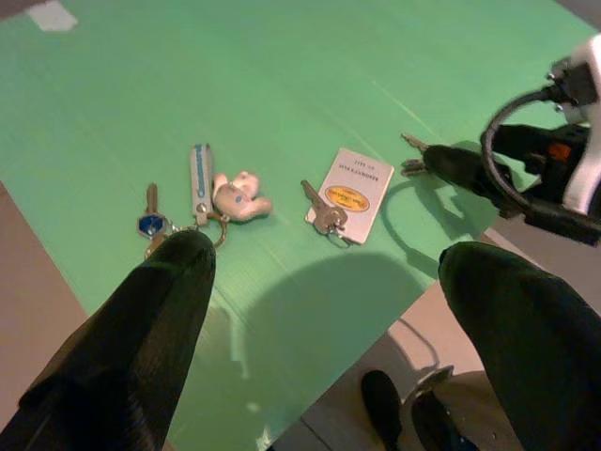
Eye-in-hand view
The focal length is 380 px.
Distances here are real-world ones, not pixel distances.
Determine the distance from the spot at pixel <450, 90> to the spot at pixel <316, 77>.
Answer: 13.4 centimetres.
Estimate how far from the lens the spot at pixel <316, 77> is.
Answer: 36.4 centimetres.
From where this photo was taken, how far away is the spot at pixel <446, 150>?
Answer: 28.4 centimetres.
